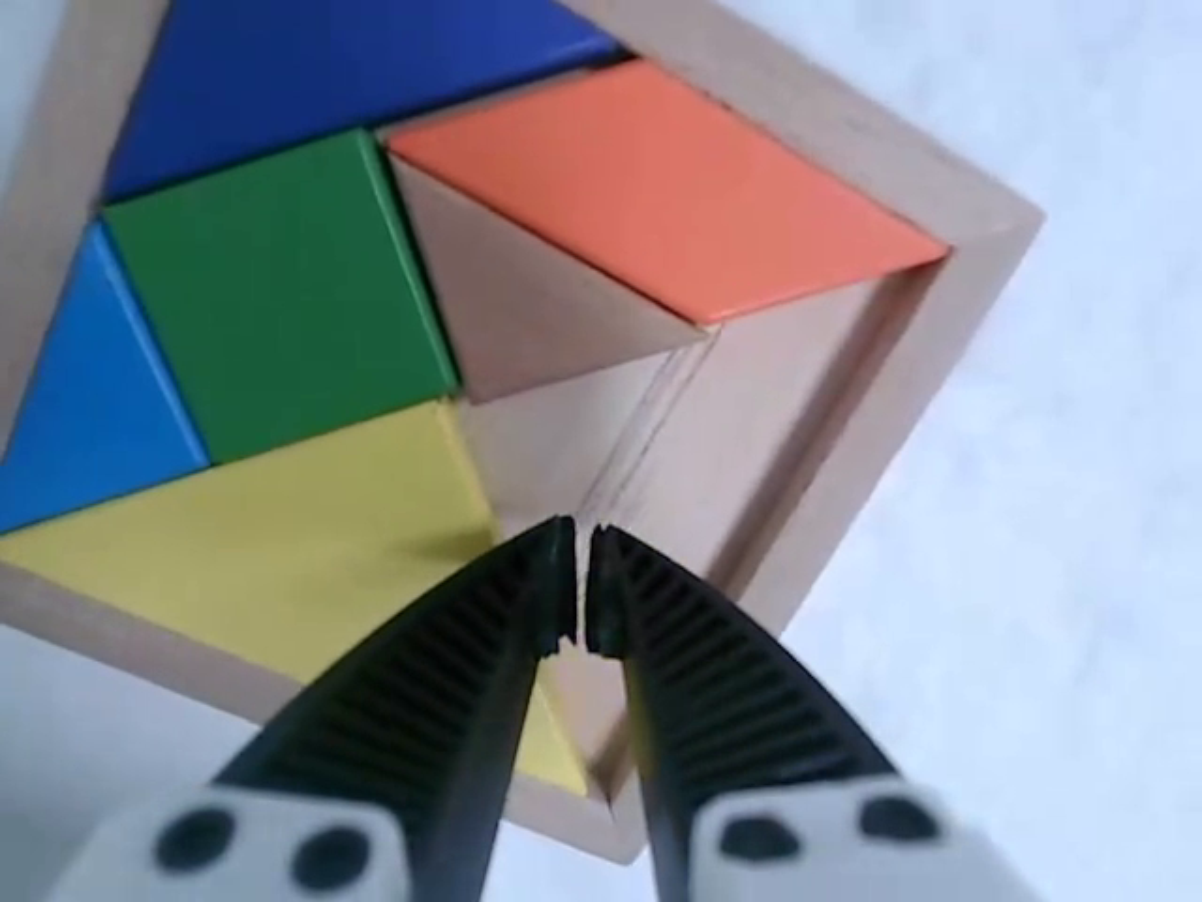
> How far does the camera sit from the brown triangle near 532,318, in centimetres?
Close to 11.8 cm.
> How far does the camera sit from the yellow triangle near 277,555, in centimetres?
Close to 12.6 cm.
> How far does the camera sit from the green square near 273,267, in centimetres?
Close to 11.3 cm.
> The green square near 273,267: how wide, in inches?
Maybe 1.4 in.
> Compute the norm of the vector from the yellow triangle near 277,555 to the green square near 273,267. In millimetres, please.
roughly 42 mm
